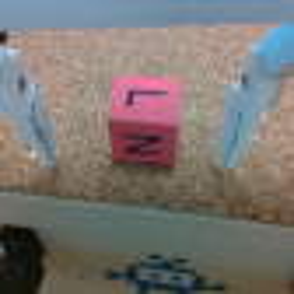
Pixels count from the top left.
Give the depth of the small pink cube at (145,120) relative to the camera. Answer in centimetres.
about 18.2 cm
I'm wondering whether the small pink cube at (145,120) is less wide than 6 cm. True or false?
true
